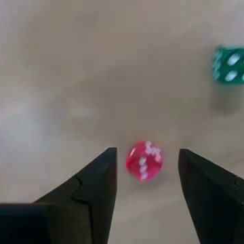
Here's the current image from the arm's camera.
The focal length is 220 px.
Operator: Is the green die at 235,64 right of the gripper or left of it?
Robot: right
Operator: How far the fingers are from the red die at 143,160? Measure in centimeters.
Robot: about 0.9 cm
